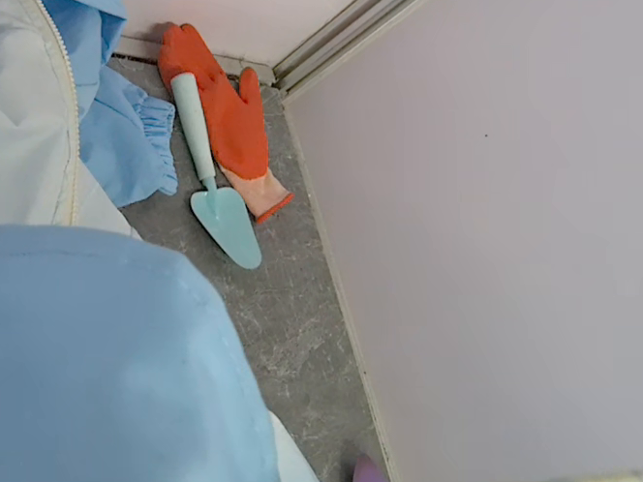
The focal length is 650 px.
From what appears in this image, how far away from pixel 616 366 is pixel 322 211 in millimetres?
341

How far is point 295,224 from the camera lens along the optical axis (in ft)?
2.476

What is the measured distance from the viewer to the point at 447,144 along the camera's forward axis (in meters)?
0.743

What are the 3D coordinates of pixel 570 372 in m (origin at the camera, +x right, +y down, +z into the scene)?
(0.228, 0.118, 0.681)

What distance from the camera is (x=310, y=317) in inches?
28.23

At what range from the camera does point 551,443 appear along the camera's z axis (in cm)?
69.6

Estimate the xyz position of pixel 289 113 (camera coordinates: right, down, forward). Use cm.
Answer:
(-4.8, -15.4, 85.8)

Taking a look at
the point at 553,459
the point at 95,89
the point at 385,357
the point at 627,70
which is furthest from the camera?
the point at 385,357

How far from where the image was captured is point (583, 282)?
670 millimetres

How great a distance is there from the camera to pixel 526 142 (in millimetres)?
695

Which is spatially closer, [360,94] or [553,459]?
[553,459]

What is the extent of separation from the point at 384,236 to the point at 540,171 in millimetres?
180

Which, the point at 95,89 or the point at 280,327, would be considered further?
the point at 280,327

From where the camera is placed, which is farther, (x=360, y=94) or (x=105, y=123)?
(x=360, y=94)

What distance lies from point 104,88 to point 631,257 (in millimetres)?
492

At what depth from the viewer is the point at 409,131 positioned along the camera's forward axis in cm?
77.0

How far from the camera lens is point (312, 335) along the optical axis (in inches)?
27.87

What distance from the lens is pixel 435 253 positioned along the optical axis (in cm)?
75.5

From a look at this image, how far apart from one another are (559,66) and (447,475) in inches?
16.17

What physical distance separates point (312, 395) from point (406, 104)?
322mm

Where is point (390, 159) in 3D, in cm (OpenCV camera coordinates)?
(7.2, -8.7, 78.3)

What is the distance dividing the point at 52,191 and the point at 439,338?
50.1 centimetres

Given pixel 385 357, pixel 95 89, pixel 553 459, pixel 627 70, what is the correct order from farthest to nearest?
1. pixel 385 357
2. pixel 553 459
3. pixel 627 70
4. pixel 95 89
